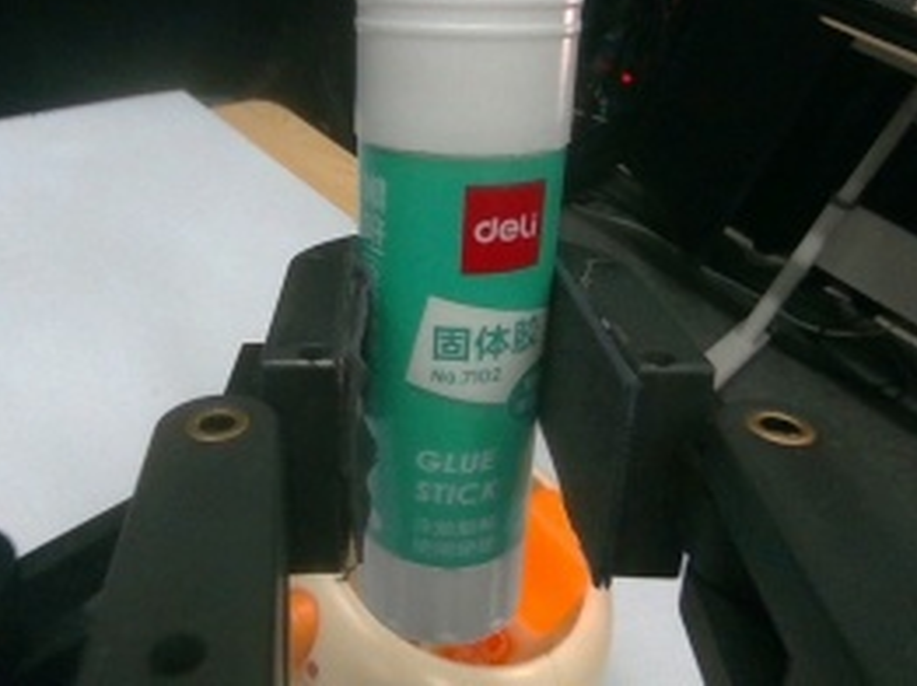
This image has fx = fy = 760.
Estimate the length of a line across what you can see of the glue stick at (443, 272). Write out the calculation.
Physical size ≈ 2.1 cm
Endpoints: (369, 271), (551, 274)
Apparent size = sqrt((551 - 369)^2 + (274 - 271)^2) = 182 px
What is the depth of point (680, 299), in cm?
180.0
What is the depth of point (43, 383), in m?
0.34
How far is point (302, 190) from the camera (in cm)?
53.3
